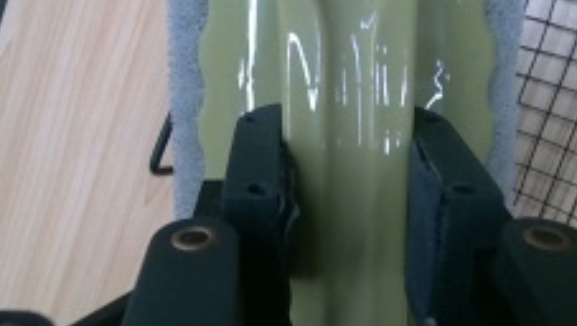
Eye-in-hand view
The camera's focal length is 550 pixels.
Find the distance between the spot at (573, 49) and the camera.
245 millimetres
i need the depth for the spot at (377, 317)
93 millimetres
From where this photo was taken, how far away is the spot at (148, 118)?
351 millimetres
